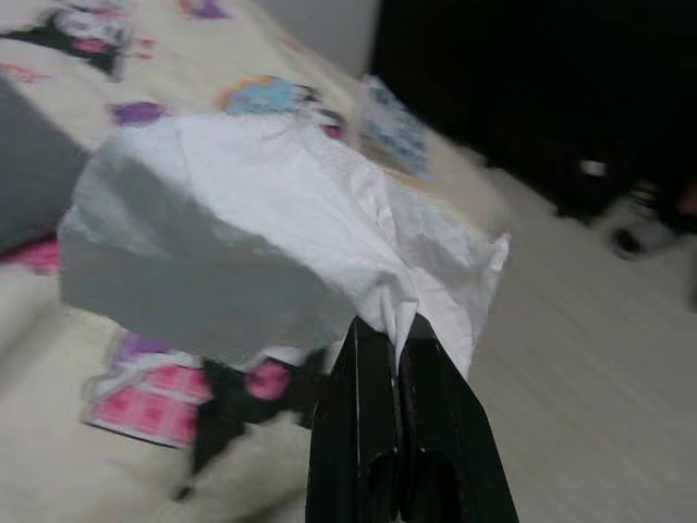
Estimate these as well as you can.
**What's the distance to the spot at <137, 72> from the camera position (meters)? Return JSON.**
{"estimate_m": 0.753}

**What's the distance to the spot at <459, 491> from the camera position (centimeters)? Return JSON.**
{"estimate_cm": 6.1}

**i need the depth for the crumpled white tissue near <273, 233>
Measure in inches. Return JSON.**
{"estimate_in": 3.8}

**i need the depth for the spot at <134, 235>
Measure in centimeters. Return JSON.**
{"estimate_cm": 11.3}

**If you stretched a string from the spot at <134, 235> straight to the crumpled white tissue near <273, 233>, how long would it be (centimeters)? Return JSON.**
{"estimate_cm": 4.2}

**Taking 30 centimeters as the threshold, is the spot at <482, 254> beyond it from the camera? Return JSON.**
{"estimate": false}

